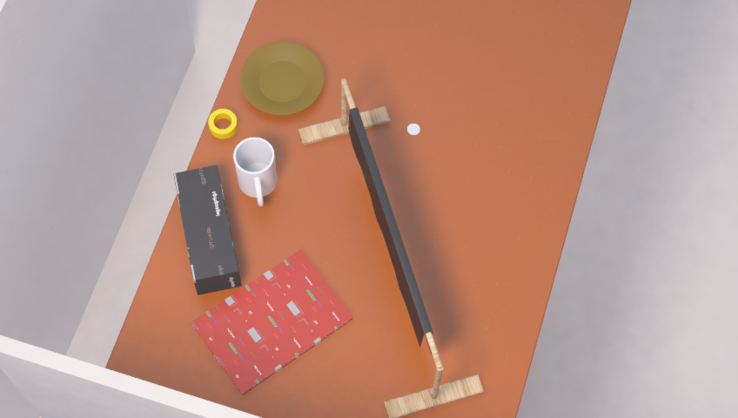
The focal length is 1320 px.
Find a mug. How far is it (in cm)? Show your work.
Location: (256, 168)
Edge pixels: (251, 137), (260, 205)
Size in pixels = √((260 - 251)² + (205 - 137)²) = 69 px
Physical size ≈ 11.8 cm
Depth = focal length × physical size / size in pixels = 1320 × 11.8 / 69 = 225.7 cm
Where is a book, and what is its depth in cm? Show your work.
Location: (271, 321)
Edge pixels: (216, 358), (326, 283)
Size in pixels = √((326 - 216)² + (358 - 283)²) = 133 px
Physical size ≈ 22.1 cm
Depth = focal length × physical size / size in pixels = 1320 × 22.1 / 133 = 219.3 cm
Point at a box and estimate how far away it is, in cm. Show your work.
Location: (207, 230)
Edge pixels: (194, 169), (219, 290)
Size in pixels = √((219 - 194)² + (290 - 169)²) = 124 px
Physical size ≈ 20.9 cm
Depth = focal length × physical size / size in pixels = 1320 × 20.9 / 124 = 222.5 cm
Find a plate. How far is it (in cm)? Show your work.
Location: (282, 77)
Edge pixels: (240, 77), (323, 77)
Size in pixels = 323 - 240 = 83 px
Physical size ≈ 14.8 cm
Depth = focal length × physical size / size in pixels = 1320 × 14.8 / 83 = 235.4 cm
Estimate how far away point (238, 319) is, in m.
2.190
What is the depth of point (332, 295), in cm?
220.8
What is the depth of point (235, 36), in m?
3.289
